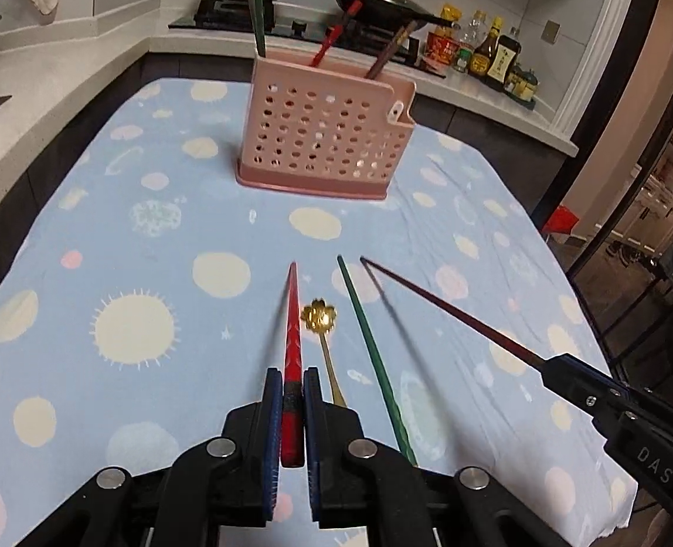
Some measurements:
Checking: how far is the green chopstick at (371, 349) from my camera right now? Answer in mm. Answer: 280 mm.
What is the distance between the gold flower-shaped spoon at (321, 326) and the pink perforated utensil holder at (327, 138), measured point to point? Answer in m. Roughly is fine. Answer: Somewhere around 0.20 m.
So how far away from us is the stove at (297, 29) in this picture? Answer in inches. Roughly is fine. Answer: 31 in, roughly.
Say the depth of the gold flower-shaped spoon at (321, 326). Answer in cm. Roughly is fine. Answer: About 27 cm.
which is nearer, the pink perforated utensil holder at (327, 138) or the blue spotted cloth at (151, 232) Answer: Closer: the blue spotted cloth
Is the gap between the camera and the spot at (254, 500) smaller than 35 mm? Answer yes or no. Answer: No
